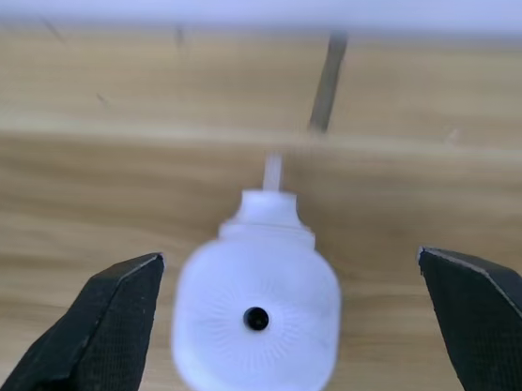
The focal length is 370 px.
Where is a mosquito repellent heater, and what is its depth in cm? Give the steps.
Position in the image: (256, 326)
Opposite edges: (180, 274), (339, 288)
Apparent size = √((339 − 180)² + (288 − 274)²) = 160 px
Real size ≈ 5.4 cm
Depth = focal length × real size / apparent size = 370 × 5.4 / 160 = 12.5 cm
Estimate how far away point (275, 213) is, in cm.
13.4
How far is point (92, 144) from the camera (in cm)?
17.5
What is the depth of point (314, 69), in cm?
17.4
